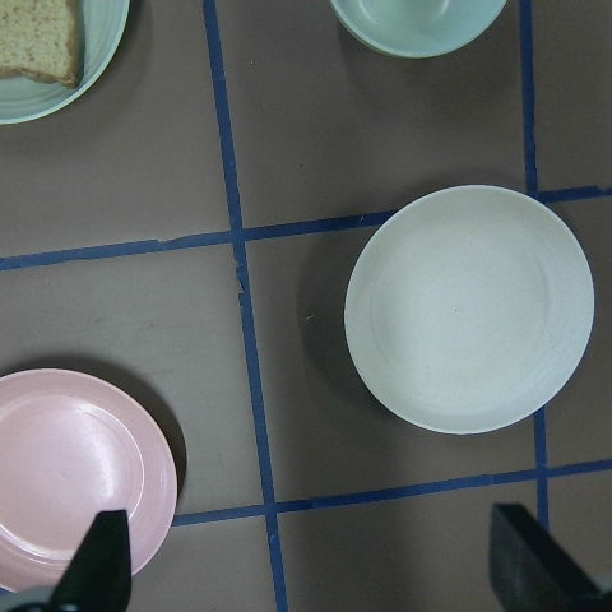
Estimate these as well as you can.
Where would you grab the white plate @ (469, 305), its left or right side, to pull it out toward the nearest side edge of the image?
Answer: Right.
Would turning the camera left swing it toward or away from the white plate @ (469, 305)?
Answer: Away from.
